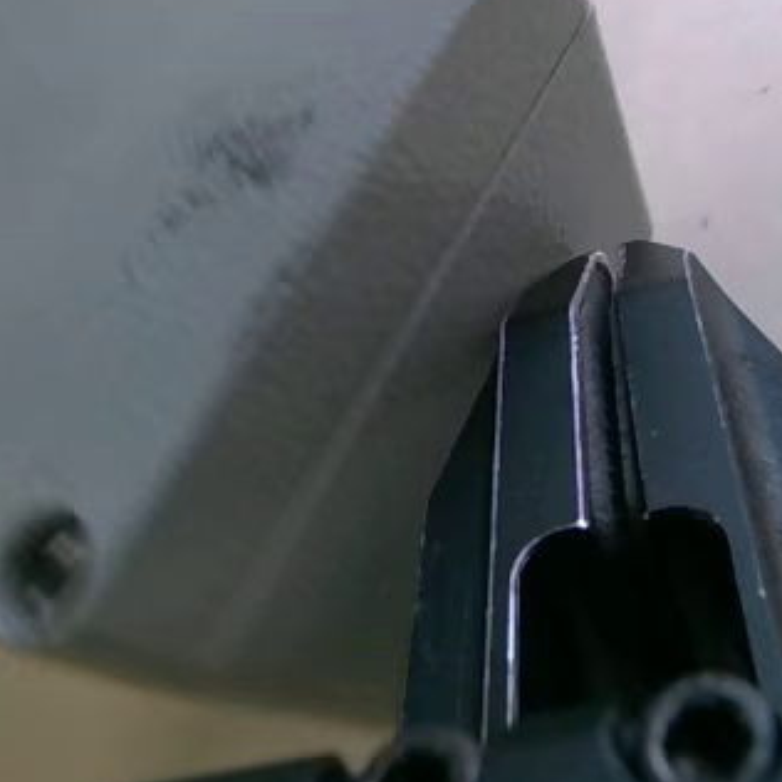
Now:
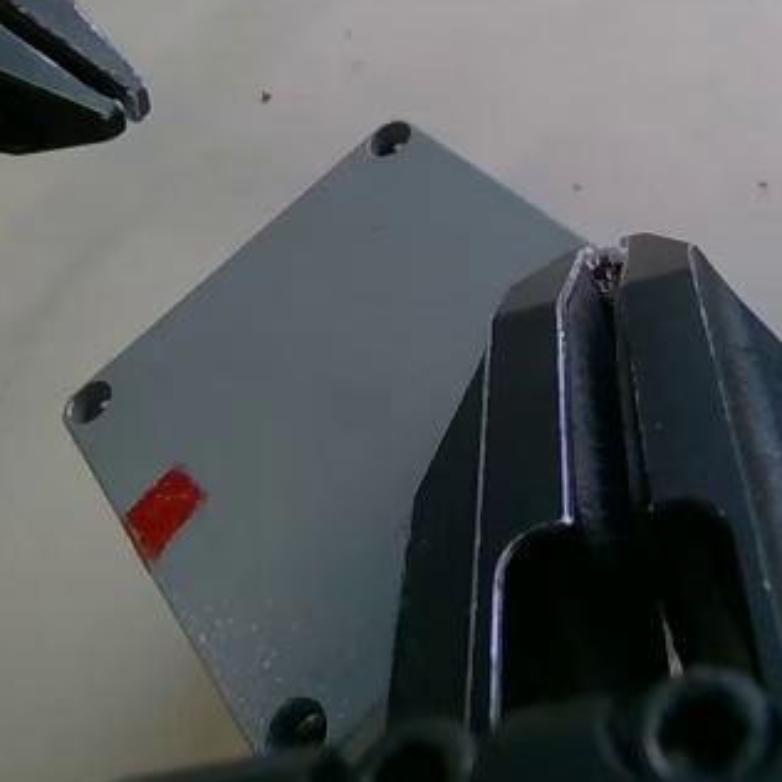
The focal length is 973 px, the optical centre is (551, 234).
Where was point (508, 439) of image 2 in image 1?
on the gripper
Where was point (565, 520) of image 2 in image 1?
on the gripper
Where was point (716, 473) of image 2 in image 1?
on the gripper
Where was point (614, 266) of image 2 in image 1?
on the gripper
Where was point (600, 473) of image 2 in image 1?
on the gripper
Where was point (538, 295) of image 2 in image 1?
on the gripper
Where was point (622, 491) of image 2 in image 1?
on the gripper
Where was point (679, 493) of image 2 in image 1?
on the gripper
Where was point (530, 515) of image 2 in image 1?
on the gripper
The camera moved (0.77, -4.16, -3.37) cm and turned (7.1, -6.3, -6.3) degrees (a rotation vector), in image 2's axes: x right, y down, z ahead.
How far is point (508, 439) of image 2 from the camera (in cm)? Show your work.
In image 1: it moves with the camera, so can't triangulate
Estimated depth: about 7.3 cm
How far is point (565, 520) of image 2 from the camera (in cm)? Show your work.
In image 1: it moves with the camera, so can't triangulate
Estimated depth: about 6.2 cm
